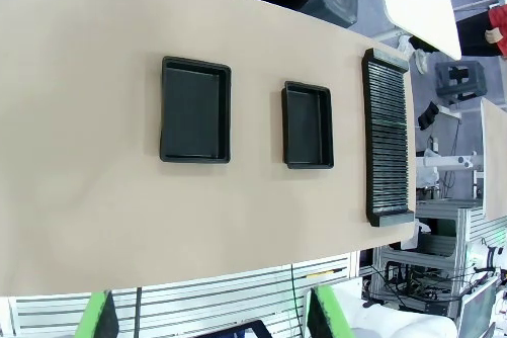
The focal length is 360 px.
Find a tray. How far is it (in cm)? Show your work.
Pixel: (195, 125)
Opposite edges: (162, 109), (230, 109)
Apparent span = 230 - 162 = 68 px
True span ≈ 13.1 cm
Distance from the camera = focal length * true span / apparent span = 360 * 13.1 / 68 = 69.4 cm
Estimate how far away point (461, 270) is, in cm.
154.1
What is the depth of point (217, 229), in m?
0.71
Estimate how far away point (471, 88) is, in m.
2.39
